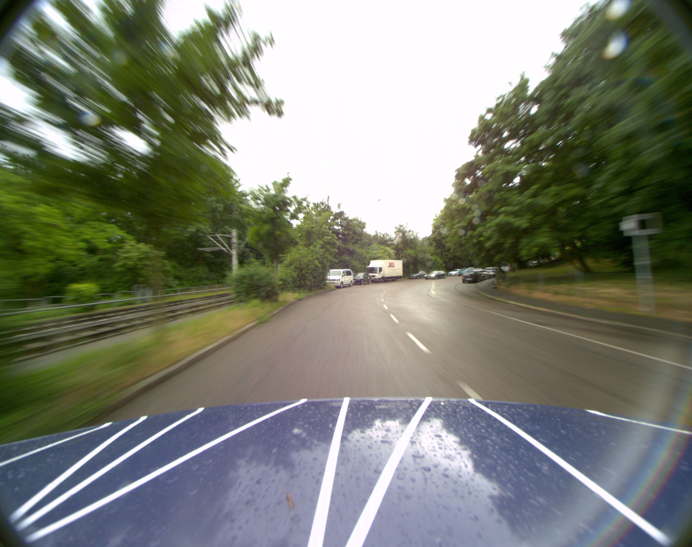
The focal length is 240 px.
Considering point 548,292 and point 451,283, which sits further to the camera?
point 451,283

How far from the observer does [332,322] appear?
335 inches

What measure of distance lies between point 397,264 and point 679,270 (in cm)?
2909

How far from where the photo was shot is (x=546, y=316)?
8.99 meters

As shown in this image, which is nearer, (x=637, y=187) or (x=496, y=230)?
(x=637, y=187)

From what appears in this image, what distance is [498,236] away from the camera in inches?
564

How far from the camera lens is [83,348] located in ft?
22.3

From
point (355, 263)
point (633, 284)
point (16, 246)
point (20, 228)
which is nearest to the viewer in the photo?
point (633, 284)

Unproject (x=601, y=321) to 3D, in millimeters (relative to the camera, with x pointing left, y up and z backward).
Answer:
(-7933, -1401, -7581)

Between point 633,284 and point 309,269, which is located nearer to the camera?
point 633,284

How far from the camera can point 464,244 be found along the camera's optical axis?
21342 mm

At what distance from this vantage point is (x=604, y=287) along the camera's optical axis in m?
10.8

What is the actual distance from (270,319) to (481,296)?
46.6ft

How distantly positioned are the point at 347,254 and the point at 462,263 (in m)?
39.1

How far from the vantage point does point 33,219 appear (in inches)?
662

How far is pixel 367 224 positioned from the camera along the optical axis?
5840cm

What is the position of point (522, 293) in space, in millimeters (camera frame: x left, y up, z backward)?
(-10544, -1048, -14626)

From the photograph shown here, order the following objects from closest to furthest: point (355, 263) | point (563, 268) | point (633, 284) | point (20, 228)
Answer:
1. point (633, 284)
2. point (20, 228)
3. point (563, 268)
4. point (355, 263)

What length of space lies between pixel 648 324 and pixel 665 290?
13.7ft

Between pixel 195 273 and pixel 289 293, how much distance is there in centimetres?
1886

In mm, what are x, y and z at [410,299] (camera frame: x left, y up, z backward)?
(-3818, -1431, -14778)

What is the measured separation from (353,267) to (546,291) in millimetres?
27467

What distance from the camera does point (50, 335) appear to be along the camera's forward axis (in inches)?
132
